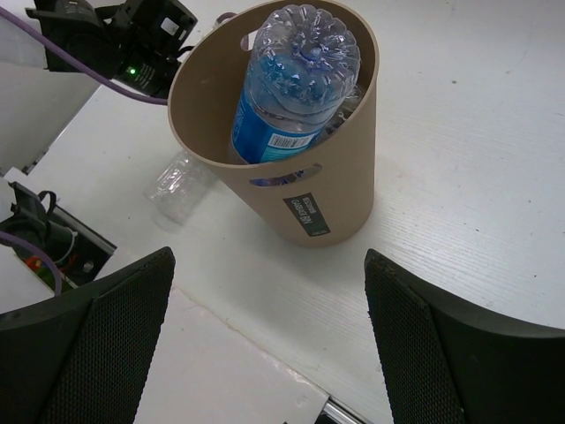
which closer to hand, the bin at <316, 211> or the bottle at <303, 70>: bottle
